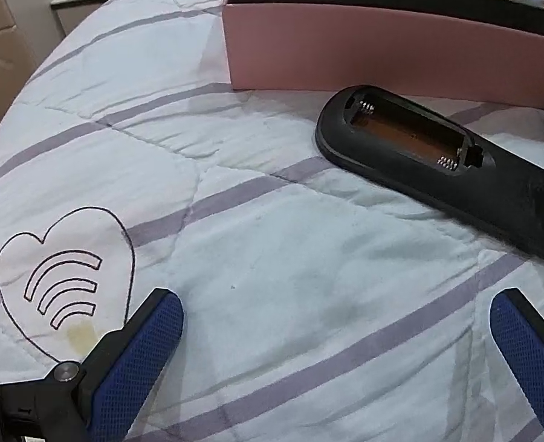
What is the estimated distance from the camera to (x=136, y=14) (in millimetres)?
193

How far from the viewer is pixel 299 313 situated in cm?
11.6

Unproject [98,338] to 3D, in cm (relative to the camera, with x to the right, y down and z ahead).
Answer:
(-6.0, 4.0, 11.3)

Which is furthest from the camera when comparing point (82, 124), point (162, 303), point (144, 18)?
point (144, 18)

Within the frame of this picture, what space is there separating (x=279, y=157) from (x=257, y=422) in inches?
3.77

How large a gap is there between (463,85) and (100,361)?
17.8cm

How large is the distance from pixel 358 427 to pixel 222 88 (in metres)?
0.146

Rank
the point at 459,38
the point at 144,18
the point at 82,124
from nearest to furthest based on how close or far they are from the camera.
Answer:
the point at 459,38 < the point at 82,124 < the point at 144,18

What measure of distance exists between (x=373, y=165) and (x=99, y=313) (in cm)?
11.3

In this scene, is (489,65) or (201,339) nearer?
(201,339)

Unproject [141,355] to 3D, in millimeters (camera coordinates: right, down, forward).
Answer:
(-35, 35, 90)

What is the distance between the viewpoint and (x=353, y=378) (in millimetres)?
106

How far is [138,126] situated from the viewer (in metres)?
0.152

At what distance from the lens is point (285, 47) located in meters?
0.140

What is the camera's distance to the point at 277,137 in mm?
148

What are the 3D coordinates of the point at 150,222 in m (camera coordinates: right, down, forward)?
(-0.045, 0.001, 0.131)

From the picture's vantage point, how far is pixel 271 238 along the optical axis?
12.8 centimetres

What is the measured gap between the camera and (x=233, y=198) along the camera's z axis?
0.136 metres

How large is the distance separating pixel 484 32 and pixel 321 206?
0.329ft

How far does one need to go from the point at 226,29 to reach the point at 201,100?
0.035m

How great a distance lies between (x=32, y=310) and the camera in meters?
0.117

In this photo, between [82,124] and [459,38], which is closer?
[459,38]

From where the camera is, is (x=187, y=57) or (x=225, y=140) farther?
(x=187, y=57)
